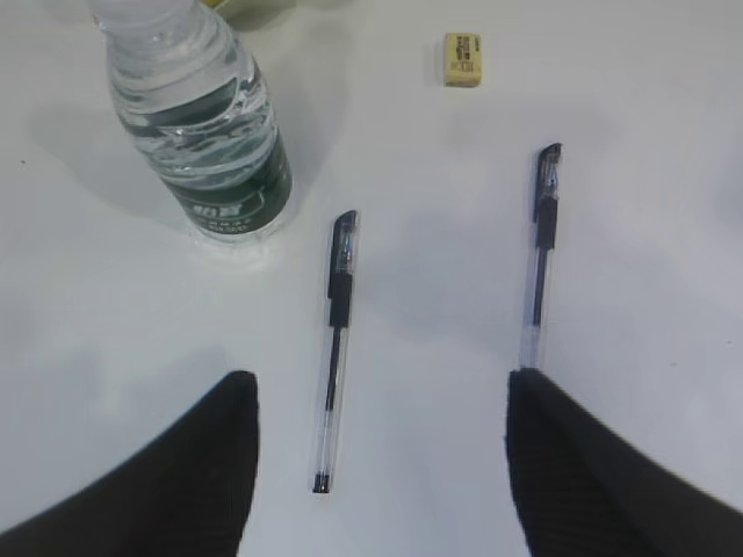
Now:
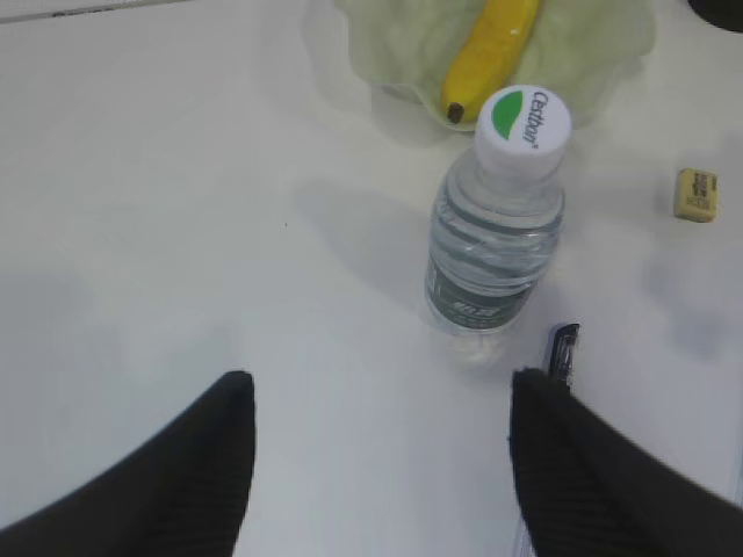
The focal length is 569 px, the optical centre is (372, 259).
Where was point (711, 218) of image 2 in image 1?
[477, 81]
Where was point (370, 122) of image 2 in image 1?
hidden
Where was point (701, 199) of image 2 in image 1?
[465, 62]
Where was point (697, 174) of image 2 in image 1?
[459, 37]
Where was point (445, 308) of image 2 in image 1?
[194, 217]
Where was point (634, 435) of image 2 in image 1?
[421, 309]
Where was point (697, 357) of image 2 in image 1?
[475, 221]
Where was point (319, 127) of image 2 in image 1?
[51, 45]
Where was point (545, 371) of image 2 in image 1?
[329, 265]
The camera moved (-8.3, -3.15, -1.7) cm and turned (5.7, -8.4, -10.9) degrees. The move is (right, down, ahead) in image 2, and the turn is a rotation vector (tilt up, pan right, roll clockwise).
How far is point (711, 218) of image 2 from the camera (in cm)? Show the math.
Same point in image 1: (477, 81)
Lens distortion: small
With the camera's turn undone = (477, 81) rotated by (-5.7, 8.4, 10.9) degrees = (590, 166)
Disparity in x = 590 - 711 = -121 px
Pixels from centre = 590 - 372 = 218 px
Depth = (focal length * move right - pixels from centre * move ahead) / disparity = (569 * (-8.3) - 218 * (-1.7)) / (-121) = (-4722.7 - (-370.6)) / (-121) = -4352.1 / (-121) = 36.0 cm
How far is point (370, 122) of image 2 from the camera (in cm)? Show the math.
Same point in image 1: hidden, so can't triangulate
Estimated depth: about 42.0 cm
